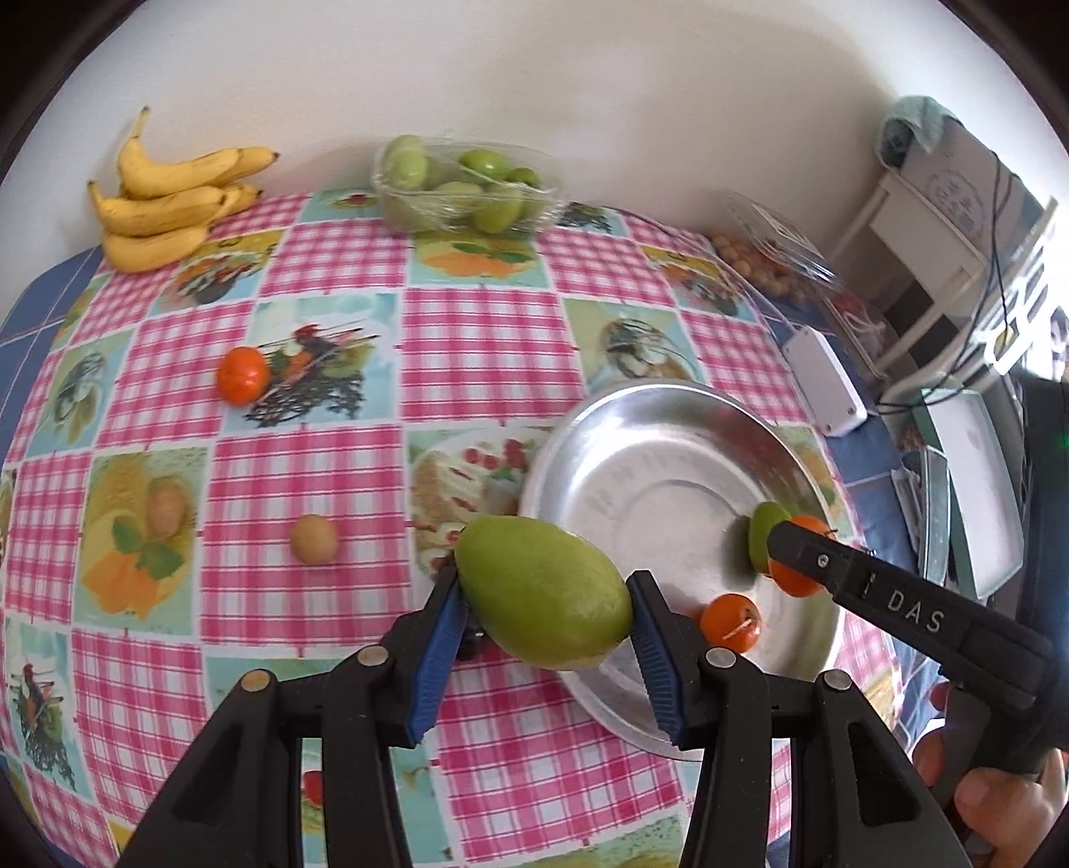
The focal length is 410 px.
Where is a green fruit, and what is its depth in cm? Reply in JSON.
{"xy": [543, 591], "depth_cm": 9.5}
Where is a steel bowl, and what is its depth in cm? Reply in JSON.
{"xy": [659, 471], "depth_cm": 26.6}
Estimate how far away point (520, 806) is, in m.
0.15
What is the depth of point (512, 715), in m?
0.18
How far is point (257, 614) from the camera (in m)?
0.16
